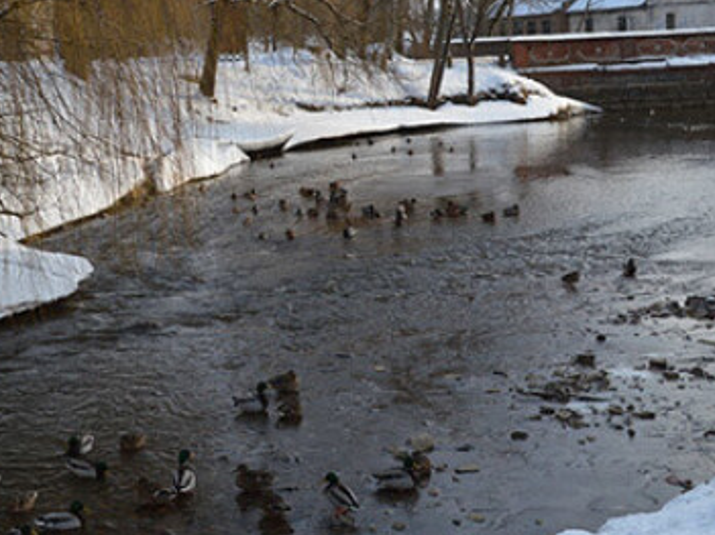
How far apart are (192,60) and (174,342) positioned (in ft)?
11.7

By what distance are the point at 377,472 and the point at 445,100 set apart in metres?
38.2

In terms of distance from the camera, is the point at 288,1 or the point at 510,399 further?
the point at 288,1

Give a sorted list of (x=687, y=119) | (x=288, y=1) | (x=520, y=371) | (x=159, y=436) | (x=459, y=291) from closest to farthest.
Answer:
(x=159, y=436) < (x=520, y=371) < (x=459, y=291) < (x=288, y=1) < (x=687, y=119)

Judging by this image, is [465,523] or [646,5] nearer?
[465,523]

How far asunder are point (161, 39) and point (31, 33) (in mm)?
1692

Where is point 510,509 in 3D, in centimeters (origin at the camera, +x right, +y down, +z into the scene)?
(116, 186, 822)

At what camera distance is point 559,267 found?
16650 millimetres

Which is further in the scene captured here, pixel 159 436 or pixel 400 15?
pixel 400 15

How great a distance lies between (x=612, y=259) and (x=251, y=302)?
602cm

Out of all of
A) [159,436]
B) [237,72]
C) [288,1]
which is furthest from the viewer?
[237,72]

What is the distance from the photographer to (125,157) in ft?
39.0

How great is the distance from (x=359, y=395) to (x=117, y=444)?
2621mm

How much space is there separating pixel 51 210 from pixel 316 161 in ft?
45.6

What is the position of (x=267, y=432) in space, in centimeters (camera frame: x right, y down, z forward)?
(-85, 156, 990)

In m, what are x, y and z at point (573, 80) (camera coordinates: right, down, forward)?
(10.45, -9.17, 52.80)

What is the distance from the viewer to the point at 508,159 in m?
31.3

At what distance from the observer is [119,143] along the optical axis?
11.8 metres

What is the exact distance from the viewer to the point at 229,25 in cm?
1996

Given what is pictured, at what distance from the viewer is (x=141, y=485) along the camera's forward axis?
28.0 feet

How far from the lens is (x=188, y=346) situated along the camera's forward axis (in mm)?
12505

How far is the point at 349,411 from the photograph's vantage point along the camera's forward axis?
10401 mm

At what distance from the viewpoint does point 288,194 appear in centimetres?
2446
